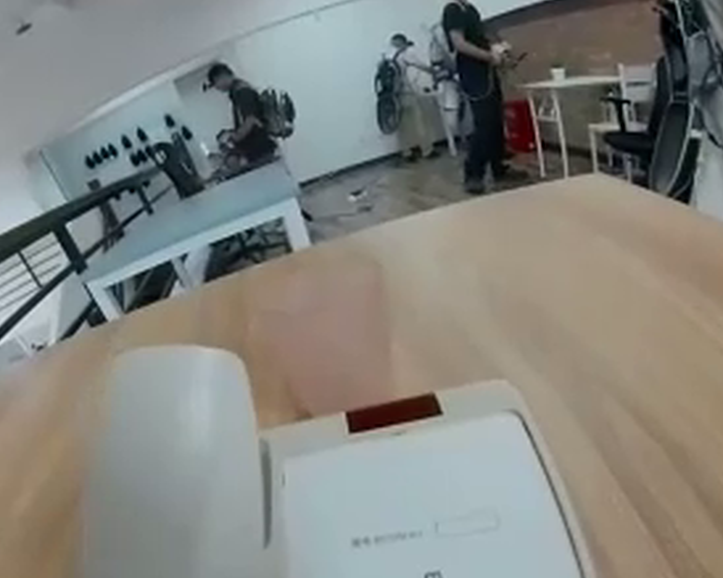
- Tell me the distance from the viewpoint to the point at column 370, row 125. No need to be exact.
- about 219 inches
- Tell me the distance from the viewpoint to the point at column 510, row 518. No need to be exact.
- about 5 inches
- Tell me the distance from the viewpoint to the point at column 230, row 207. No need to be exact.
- about 56 inches
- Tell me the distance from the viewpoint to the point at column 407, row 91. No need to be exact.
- about 206 inches
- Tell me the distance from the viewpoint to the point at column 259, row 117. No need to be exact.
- about 138 inches
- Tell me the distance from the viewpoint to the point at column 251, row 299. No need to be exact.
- about 21 inches
